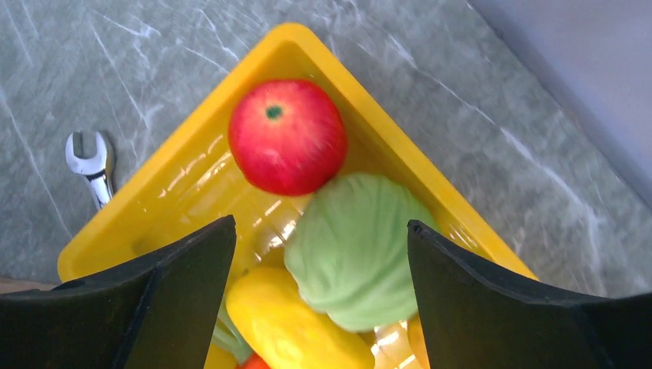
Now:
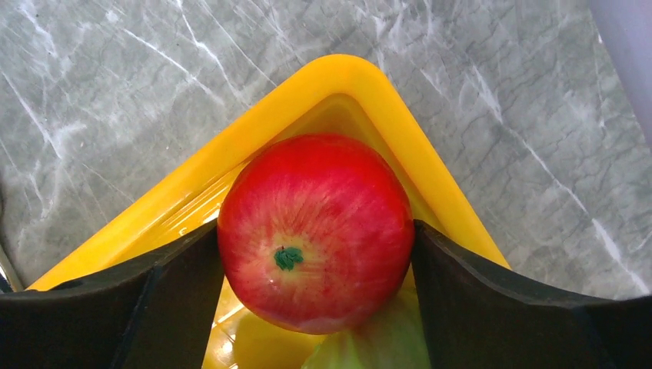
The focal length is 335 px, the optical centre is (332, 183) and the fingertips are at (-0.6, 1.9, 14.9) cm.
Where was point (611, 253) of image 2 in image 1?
[523, 153]
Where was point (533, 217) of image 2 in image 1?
[455, 132]
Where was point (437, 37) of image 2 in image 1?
[363, 22]
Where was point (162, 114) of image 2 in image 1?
[205, 92]
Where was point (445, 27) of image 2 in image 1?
[367, 15]
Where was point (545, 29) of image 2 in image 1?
[431, 6]
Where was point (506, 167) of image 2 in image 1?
[426, 97]
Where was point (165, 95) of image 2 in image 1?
[207, 81]
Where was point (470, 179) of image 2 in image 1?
[403, 109]
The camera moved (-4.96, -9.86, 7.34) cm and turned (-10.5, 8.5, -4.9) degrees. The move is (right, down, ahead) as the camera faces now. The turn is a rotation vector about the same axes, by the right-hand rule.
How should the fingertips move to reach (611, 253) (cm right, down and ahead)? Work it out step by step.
In image 1: (523, 153)
Lens distortion: small
With the camera's turn undone = (523, 153) rotated by (10.5, -8.5, 4.9) degrees = (470, 108)
Parallax in y = 108 − 253 = -145 px
Pixels from centre = 108 − 183 = -75 px
Depth = (focal length × move down − pixels from centre × move ahead) ÷ parallax = (335 × (-9.86) − (-75) × 7.34) ÷ (-145) = (-3303.1 − (-550.5)) ÷ (-145) = -2752.6 ÷ (-145) = 19.0 cm
Right of the camera ≈ 16.1 cm
Down from the camera ≈ 4.0 cm
Offset = (right, down, depth) − fingertips = (16.1, 4.0, 19.0) − (-0.6, 1.9, 14.9) = (16.7, 2.1, 4.1) cm
Would closing now pinch that exact spot? no
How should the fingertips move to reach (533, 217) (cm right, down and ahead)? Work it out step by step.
In image 1: (455, 132)
Lens distortion: small
With the camera's turn undone = (455, 132) rotated by (10.5, -8.5, 4.9) degrees = (411, 79)
Parallax in y = 79 − 217 = -138 px
Pixels from centre = 79 − 183 = -104 px
Depth = (focal length × move down − pixels from centre × move ahead) ÷ parallax = (335 × (-9.86) − (-104) × 7.34) ÷ (-138) = (-3303.1 − (-763.36)) ÷ (-138) = -2539.74 ÷ (-138) = 18.4 cm
Right of the camera ≈ 11.2 cm
Down from the camera ≈ 1.9 cm
Offset = (right, down, depth) − fingertips = (11.2, 1.9, 18.4) − (-0.6, 1.9, 14.9) = (11.8, 0.0, 3.5) cm
Would closing now pinch that exact spot? no
